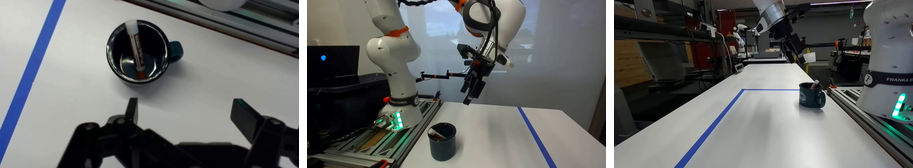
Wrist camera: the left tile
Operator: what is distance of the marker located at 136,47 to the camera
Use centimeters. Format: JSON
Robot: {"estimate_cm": 29.0}
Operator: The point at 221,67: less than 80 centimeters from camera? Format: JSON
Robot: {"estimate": true}
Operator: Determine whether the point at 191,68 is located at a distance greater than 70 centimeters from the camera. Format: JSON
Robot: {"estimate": false}
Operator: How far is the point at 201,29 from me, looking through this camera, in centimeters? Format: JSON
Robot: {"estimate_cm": 39.2}
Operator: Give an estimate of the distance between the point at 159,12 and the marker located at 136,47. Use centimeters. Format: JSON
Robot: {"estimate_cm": 15.0}
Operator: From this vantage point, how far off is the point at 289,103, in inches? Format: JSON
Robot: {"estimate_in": 15.4}
